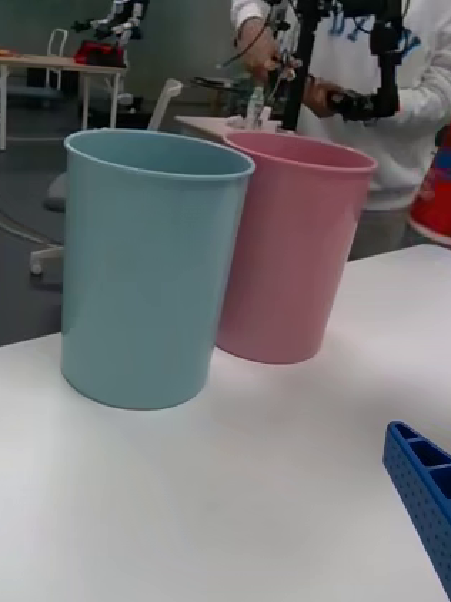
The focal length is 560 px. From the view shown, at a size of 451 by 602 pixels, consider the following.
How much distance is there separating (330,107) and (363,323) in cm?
49.1

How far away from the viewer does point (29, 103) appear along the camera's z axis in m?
4.79

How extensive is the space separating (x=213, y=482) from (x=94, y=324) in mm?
147

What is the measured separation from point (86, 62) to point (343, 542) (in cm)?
413.6

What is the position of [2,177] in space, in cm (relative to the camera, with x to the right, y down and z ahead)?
(-143.7, -79.5, 348.4)

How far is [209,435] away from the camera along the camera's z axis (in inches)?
17.88

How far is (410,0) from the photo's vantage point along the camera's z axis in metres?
1.02

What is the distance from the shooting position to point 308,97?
41.44 inches

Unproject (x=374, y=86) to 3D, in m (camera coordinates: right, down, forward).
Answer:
(0.280, -0.406, 1.070)

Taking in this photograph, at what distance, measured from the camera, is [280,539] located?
379 mm

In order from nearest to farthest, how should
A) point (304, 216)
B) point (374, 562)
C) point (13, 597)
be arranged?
1. point (13, 597)
2. point (374, 562)
3. point (304, 216)

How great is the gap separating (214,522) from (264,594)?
0.181ft

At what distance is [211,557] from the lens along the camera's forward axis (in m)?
0.35

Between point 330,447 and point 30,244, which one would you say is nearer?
point 330,447

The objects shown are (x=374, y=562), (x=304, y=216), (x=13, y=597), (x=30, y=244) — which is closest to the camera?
(x=13, y=597)

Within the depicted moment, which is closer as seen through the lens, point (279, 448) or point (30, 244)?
point (279, 448)

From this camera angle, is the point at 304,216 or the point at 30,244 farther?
the point at 30,244

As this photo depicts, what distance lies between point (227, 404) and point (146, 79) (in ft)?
17.80

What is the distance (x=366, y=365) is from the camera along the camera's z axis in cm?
60.9

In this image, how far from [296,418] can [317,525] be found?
0.372 ft

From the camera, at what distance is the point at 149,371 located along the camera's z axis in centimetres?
44.5

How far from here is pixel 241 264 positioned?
0.53m

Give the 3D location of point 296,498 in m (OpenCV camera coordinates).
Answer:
(0.050, 0.143, 0.414)
